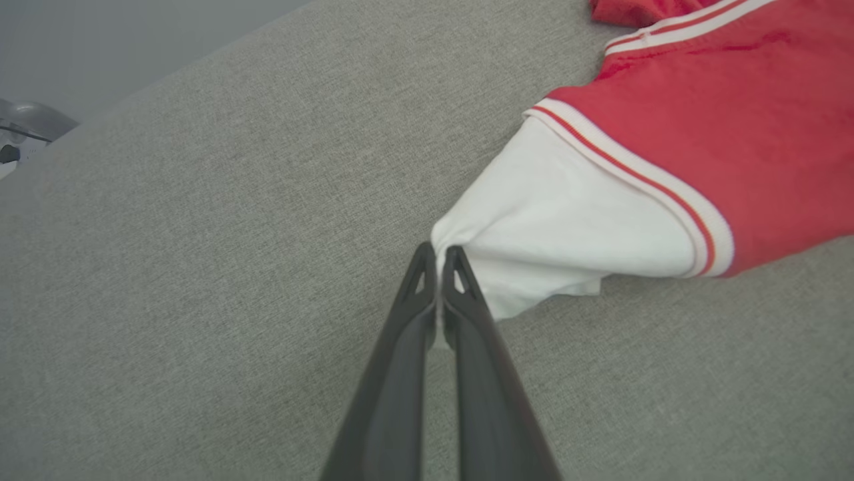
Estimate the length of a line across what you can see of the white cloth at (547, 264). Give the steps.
Actual span ≈ 7.8 cm
Edge pixels: (503, 318), (619, 179)
Apparent span = √((619 - 503)² + (318 - 179)²) = 181 px
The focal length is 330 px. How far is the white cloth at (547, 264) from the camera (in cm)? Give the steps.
Distance = focal length × actual span / apparent span = 330 × 7.8 / 181 = 14.2 cm
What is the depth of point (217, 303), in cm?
17.1
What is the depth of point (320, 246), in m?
0.176
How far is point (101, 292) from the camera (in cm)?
17.8
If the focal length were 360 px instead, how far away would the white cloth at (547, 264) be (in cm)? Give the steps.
Distance = focal length × actual span / apparent span = 360 × 7.8 / 181 = 15.5 cm
